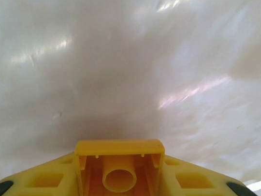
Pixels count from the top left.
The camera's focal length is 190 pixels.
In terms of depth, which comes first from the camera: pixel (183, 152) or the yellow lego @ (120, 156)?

The yellow lego @ (120, 156)

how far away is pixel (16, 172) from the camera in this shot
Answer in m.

0.102 m

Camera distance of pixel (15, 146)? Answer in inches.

3.8 in

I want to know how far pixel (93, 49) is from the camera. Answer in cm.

8.6 cm

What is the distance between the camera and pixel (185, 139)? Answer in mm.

112 mm

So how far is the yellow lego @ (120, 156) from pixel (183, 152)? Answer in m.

0.049 m

